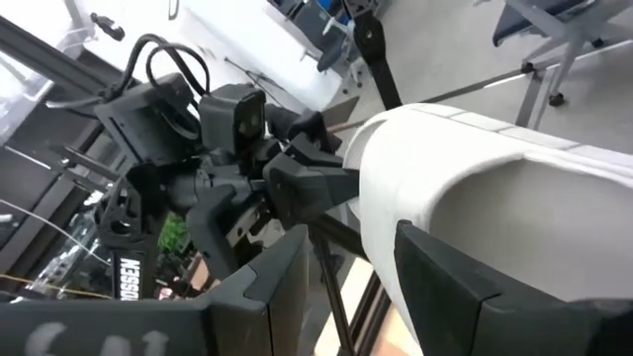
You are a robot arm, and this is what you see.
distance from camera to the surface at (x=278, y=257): 8 centimetres
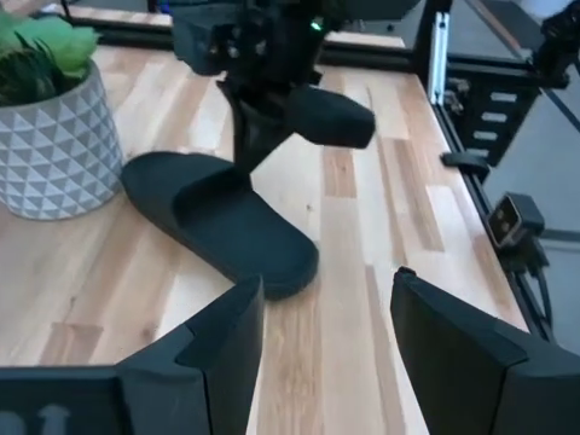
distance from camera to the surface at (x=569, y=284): 157 centimetres
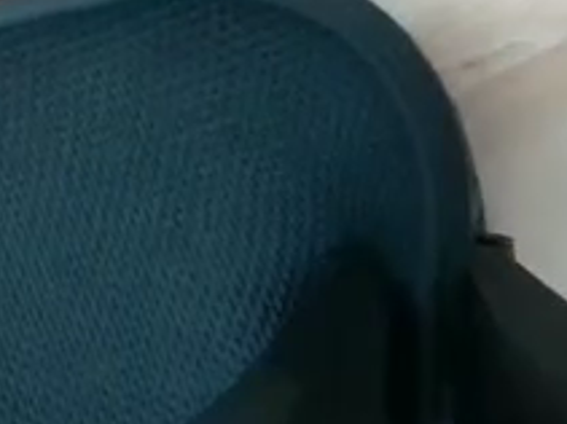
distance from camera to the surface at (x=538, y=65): 9 centimetres
